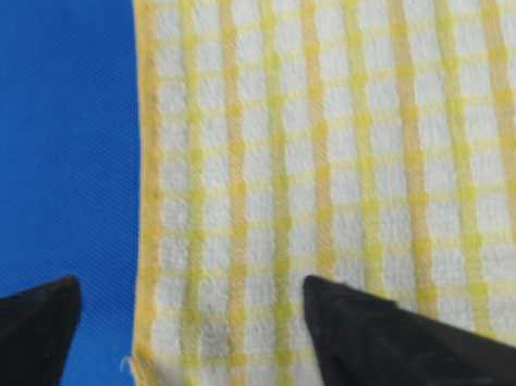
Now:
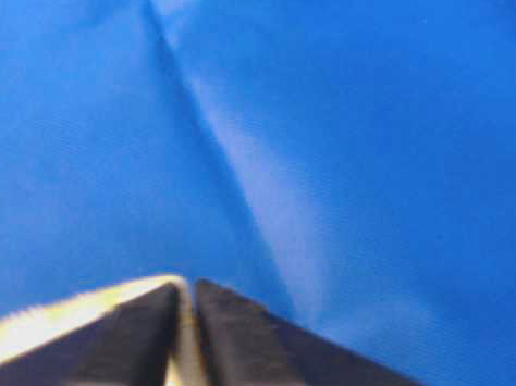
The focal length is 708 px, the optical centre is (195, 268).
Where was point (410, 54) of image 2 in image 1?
out of view
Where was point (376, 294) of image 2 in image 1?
out of view
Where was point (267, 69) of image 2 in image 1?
out of view
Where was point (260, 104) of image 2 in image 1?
out of view
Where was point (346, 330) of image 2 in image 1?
out of view
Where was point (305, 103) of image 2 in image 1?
out of view
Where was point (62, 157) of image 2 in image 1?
out of view
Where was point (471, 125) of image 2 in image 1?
out of view
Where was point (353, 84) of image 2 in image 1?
out of view
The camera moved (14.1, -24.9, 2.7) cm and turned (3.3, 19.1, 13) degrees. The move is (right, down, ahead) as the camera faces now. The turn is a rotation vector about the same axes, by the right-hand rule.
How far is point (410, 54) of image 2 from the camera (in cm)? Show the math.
Same point in image 1: out of view, so can't triangulate
Depth by eye ≈ 26.7 cm
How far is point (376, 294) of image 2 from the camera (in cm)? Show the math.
Same point in image 1: out of view, so can't triangulate
Depth by eye ≈ 24.6 cm
